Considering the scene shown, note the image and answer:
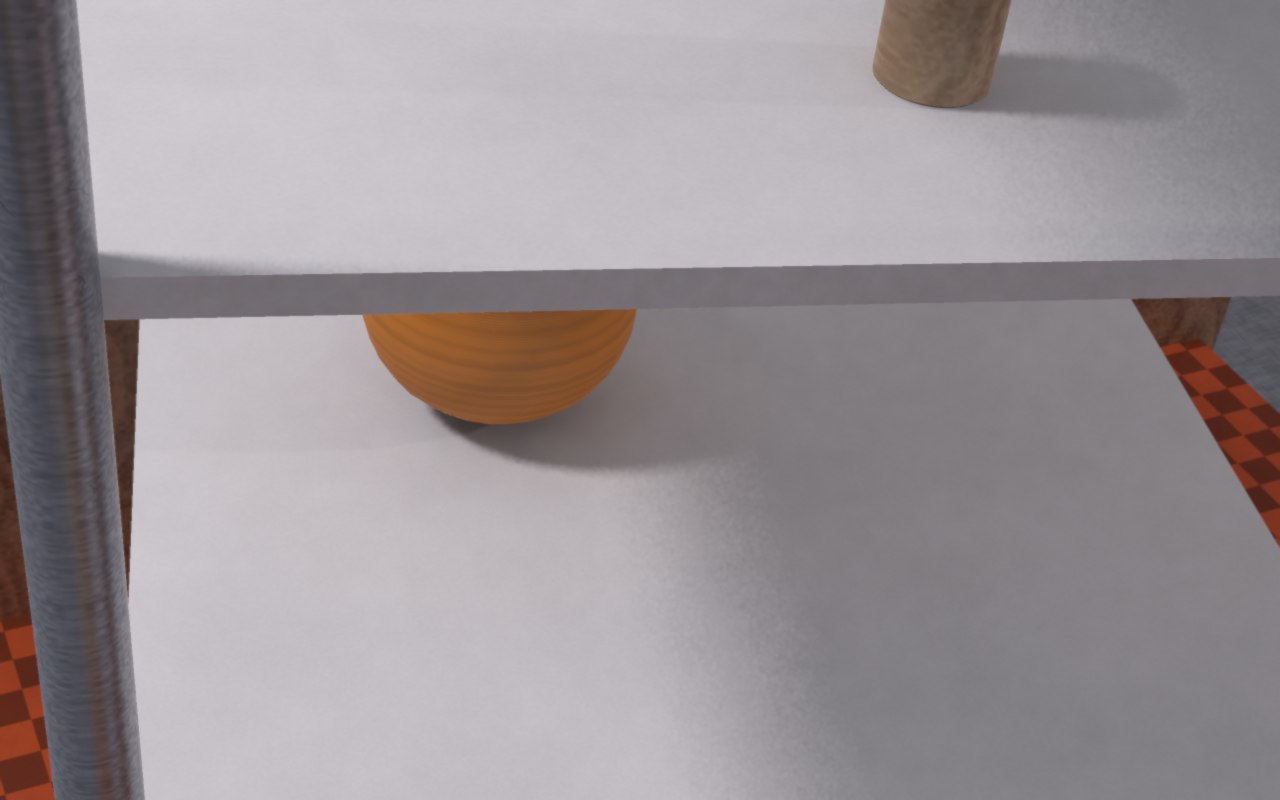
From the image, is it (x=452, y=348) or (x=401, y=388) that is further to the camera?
(x=401, y=388)

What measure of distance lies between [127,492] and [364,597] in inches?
14.63

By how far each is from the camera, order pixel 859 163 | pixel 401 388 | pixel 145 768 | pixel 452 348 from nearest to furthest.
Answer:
pixel 859 163 < pixel 145 768 < pixel 452 348 < pixel 401 388

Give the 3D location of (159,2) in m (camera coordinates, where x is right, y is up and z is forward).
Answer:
(-0.073, 0.060, 0.303)

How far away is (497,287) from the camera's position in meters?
0.259

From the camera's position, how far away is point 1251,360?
2.352 metres

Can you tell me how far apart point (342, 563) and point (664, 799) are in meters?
0.086

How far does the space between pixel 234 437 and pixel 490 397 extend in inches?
2.31

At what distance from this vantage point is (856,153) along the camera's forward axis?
28.9 centimetres

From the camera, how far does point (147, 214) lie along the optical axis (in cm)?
25.9

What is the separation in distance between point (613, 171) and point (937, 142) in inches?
1.98

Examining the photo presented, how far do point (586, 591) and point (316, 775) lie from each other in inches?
2.80

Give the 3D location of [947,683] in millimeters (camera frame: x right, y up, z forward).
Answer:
(61, -56, 395)

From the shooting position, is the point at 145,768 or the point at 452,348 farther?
the point at 452,348

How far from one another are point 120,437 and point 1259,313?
1.952 metres

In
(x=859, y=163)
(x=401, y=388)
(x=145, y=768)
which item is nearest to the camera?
(x=859, y=163)

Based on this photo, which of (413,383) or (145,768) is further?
(413,383)

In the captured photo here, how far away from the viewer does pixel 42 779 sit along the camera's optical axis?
69.8 centimetres

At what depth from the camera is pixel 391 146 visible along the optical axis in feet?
0.912

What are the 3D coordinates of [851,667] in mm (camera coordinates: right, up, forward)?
(42, -53, 395)

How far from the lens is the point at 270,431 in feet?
1.423

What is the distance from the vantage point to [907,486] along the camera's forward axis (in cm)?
44.0

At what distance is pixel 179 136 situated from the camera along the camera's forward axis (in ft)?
0.901
